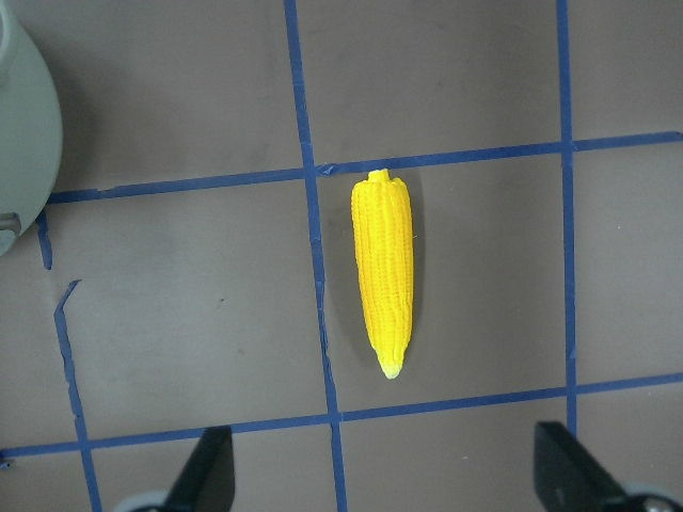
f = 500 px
> What's the distance to the spot at (463,170) from the camera position, in inches? Digits only.
17.9
> How much is the distance from the spot at (596,95) to the spot at (3,438), in inches? Digits only.
25.5
> depth of the spot at (176,29)
(in inches) Digits only.
16.7
